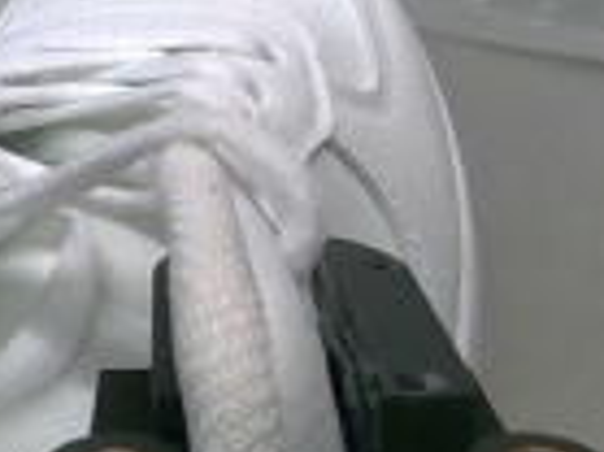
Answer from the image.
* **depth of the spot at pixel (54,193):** 13.2 centimeters
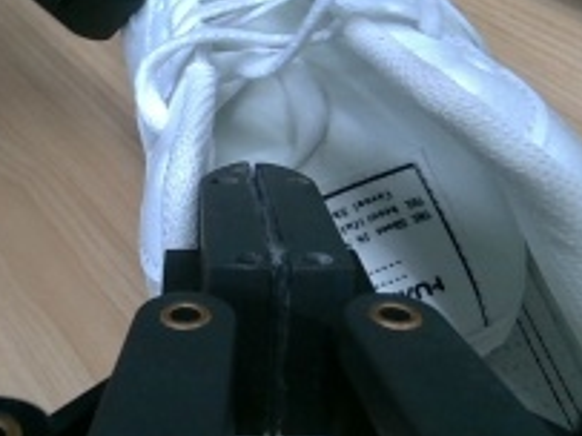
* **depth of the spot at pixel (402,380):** 6.5 centimeters
